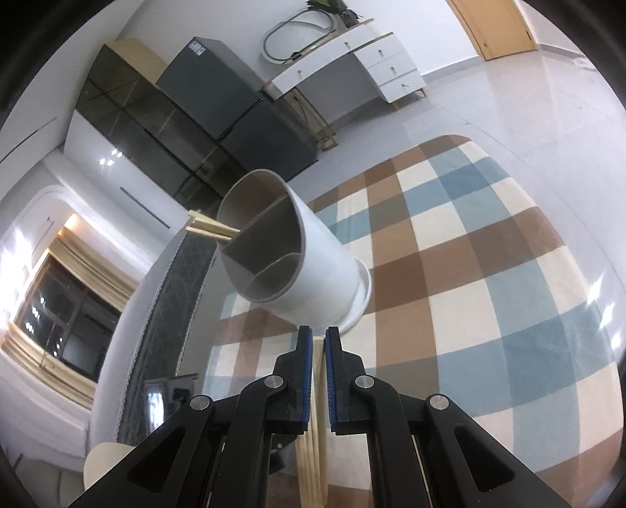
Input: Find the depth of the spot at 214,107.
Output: roughly 1283 millimeters
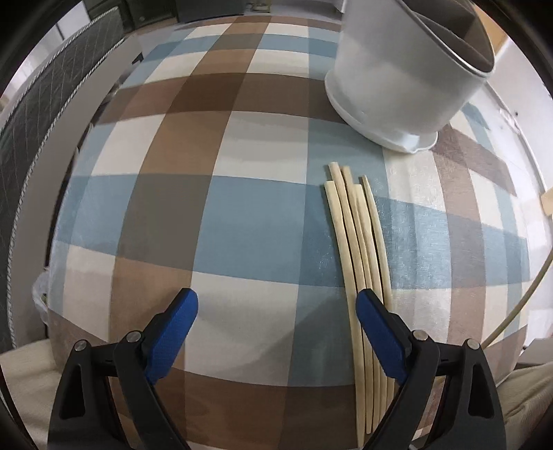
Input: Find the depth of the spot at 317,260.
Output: roughly 122 millimeters
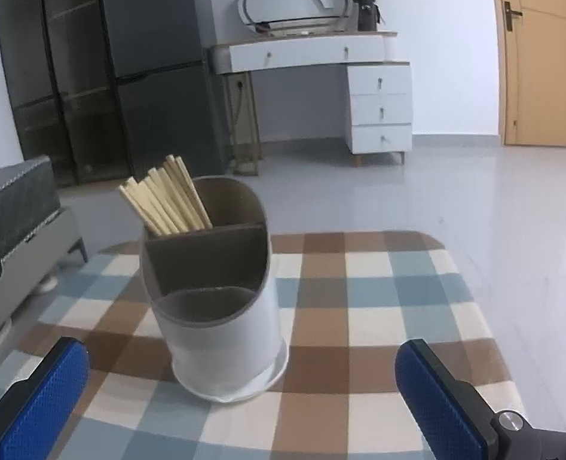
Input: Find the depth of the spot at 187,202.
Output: roughly 320 millimeters
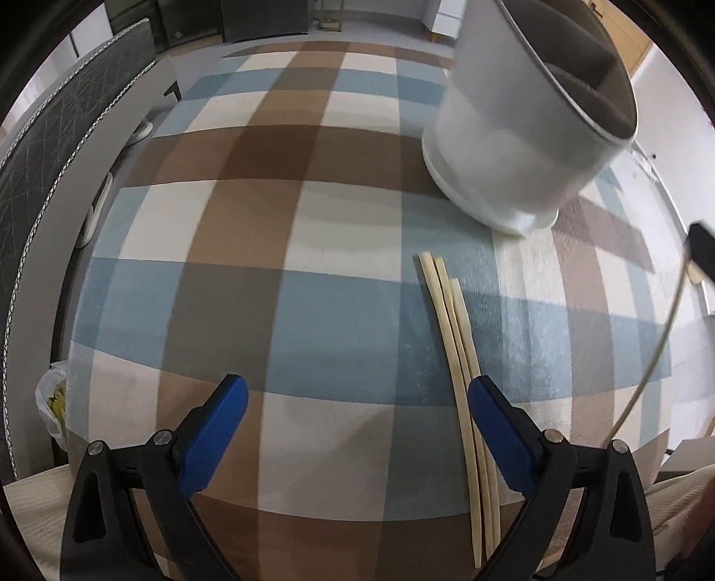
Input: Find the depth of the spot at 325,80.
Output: roughly 204 millimeters
